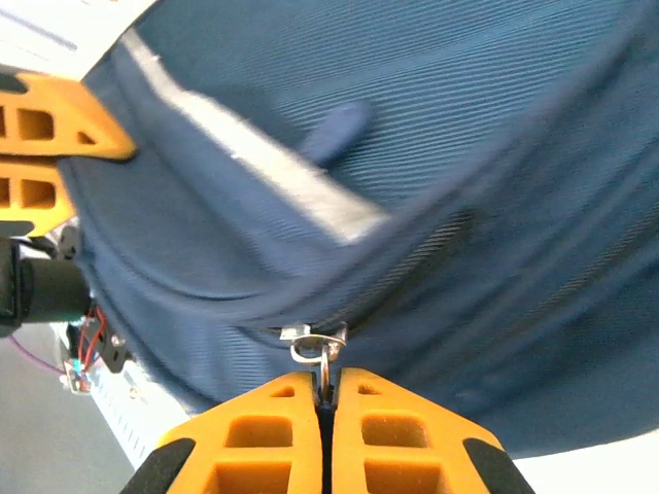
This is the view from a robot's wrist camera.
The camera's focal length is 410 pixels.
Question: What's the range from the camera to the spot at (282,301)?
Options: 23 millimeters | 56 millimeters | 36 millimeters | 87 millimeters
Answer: 87 millimeters

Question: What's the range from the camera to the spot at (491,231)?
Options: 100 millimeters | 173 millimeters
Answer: 100 millimeters

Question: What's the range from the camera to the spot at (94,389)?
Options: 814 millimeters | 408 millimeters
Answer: 408 millimeters

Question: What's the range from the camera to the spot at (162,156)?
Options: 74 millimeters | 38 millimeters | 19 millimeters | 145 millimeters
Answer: 145 millimeters

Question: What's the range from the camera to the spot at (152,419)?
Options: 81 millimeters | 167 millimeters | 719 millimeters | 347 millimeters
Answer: 347 millimeters

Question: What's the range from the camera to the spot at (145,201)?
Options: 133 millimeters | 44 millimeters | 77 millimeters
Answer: 133 millimeters

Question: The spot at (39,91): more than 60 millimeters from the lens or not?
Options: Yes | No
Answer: Yes

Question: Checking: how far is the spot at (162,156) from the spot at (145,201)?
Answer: 21 millimeters

